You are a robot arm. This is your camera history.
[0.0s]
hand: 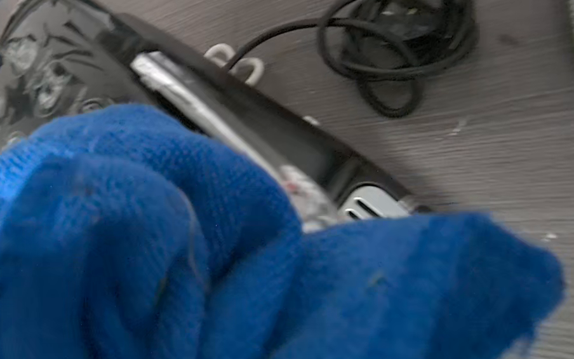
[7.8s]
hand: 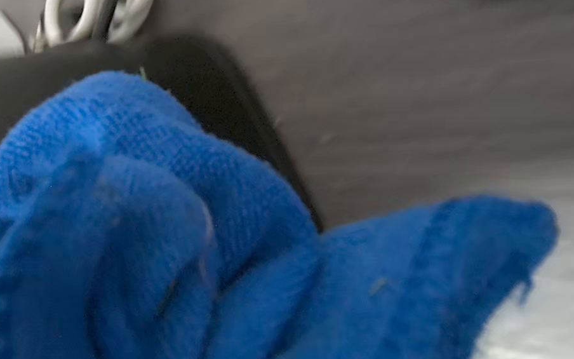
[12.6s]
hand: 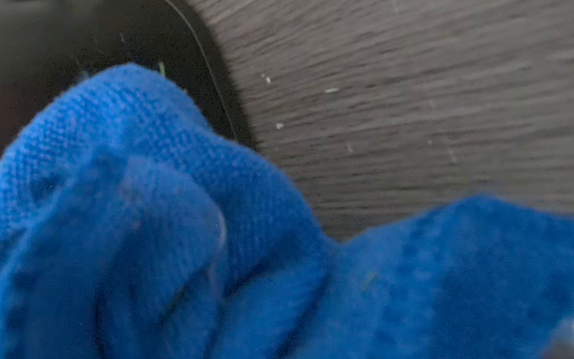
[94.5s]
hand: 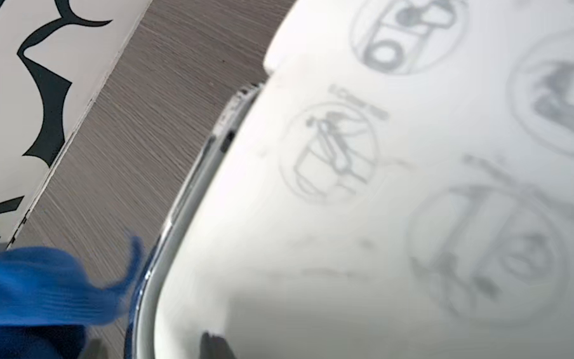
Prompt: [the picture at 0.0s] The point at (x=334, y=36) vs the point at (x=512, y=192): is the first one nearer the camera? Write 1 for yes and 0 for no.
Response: 0

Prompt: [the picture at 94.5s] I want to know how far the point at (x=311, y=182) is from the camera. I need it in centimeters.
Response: about 11.1 cm

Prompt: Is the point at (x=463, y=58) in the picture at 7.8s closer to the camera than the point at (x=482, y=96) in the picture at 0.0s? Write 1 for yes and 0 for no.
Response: 1

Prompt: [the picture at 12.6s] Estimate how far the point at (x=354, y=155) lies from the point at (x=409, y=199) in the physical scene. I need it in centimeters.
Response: about 1.7 cm

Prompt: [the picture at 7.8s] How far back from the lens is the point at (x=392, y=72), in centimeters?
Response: about 14.5 cm

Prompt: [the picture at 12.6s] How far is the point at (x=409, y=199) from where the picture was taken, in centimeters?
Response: about 12.7 cm

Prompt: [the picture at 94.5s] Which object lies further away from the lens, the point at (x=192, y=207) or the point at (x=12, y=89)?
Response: the point at (x=12, y=89)

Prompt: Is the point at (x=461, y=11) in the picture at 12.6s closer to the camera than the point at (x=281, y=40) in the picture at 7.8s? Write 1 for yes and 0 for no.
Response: 1

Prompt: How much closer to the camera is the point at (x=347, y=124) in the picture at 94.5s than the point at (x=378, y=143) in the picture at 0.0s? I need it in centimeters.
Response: 23.0 cm

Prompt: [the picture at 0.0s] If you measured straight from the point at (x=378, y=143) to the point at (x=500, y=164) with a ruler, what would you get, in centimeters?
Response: about 7.0 cm

